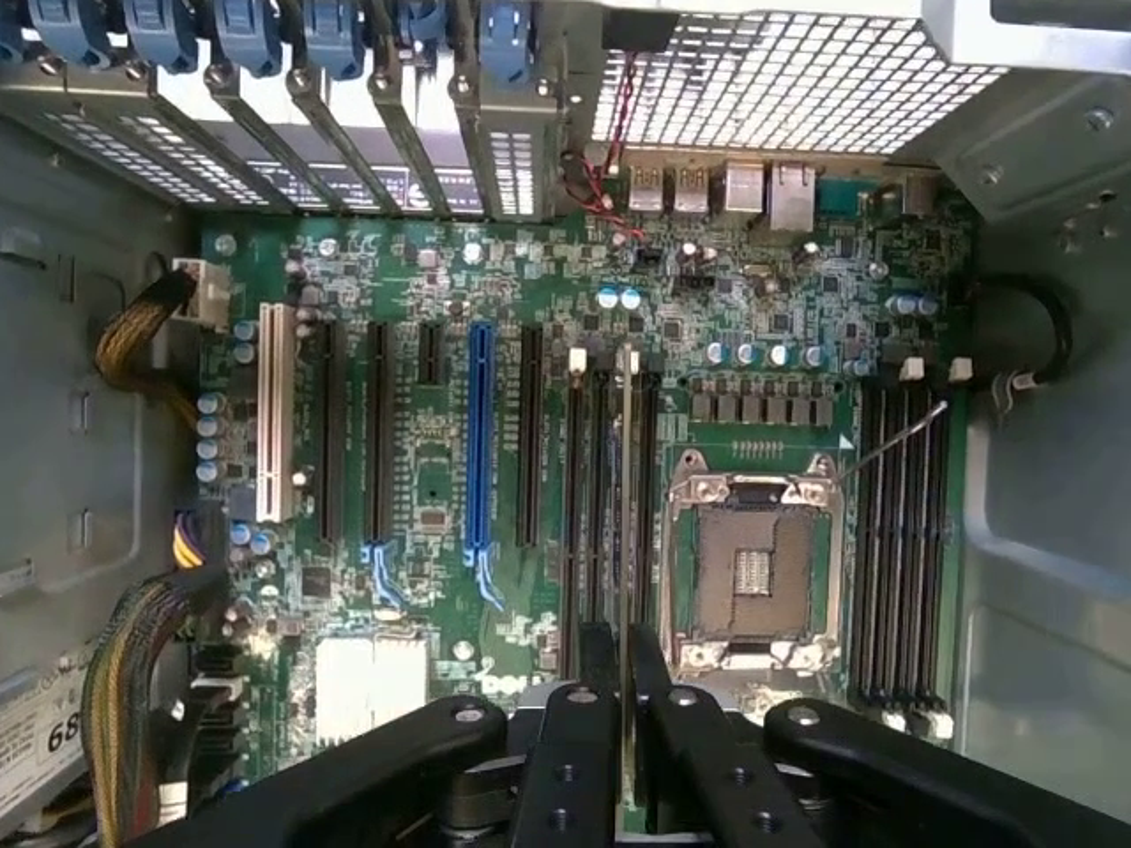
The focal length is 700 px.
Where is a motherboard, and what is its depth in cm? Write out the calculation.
Pixel: (485, 437)
Opposite edges: (201, 499), (961, 454)
Size in the image = √((961 − 201)² + (499 − 454)²) = 761 px
Physical size ≈ 32.1 cm
Depth = focal length × physical size / size in the image = 700 × 32.1 / 761 = 29.5 cm
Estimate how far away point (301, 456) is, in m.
0.286
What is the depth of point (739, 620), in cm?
29.4
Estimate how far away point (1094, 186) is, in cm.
20.1
